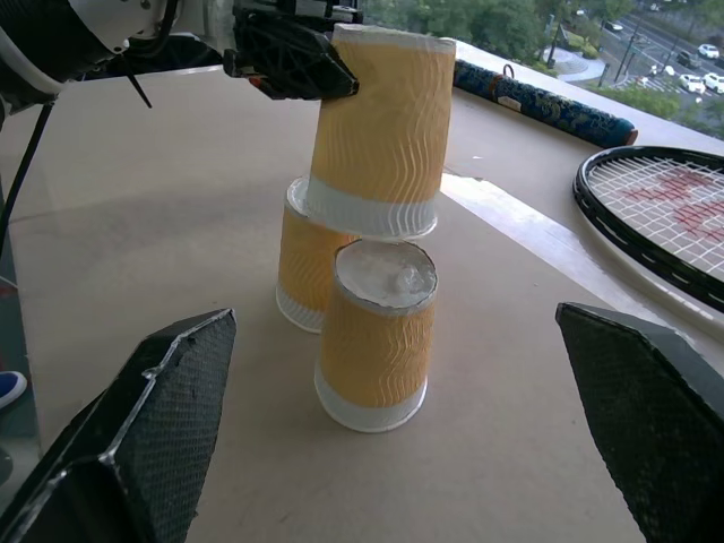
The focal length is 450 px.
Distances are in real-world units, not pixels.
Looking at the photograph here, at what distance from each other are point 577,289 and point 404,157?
0.225 m

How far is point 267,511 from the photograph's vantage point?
20.9 centimetres

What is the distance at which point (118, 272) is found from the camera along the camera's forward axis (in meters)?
0.325

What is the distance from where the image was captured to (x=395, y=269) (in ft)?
0.712

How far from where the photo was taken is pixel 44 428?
23.3 centimetres

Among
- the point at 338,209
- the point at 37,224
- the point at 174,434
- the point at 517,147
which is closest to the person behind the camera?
the point at 174,434

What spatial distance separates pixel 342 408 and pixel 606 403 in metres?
0.174

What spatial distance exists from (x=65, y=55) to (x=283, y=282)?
183 mm

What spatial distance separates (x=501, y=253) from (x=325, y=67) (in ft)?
0.797

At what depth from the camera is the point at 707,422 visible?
58 mm

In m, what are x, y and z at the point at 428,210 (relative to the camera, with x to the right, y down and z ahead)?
(0.034, -0.029, 0.212)

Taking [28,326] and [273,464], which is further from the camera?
[28,326]

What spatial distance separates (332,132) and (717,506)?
180mm

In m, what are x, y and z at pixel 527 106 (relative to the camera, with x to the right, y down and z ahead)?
(0.238, -0.228, 0.614)

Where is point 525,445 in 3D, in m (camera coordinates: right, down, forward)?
(0.094, 0.097, 0.246)

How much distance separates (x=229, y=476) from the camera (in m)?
0.219

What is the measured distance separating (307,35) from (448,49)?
0.059 m

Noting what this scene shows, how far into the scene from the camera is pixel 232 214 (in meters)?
0.390

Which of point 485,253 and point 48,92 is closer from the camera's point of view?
point 48,92

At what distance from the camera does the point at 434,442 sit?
0.803ft

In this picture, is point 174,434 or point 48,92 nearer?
point 174,434

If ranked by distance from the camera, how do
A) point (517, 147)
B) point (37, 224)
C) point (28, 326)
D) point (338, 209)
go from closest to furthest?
point (338, 209) → point (28, 326) → point (37, 224) → point (517, 147)

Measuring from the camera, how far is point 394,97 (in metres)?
0.182
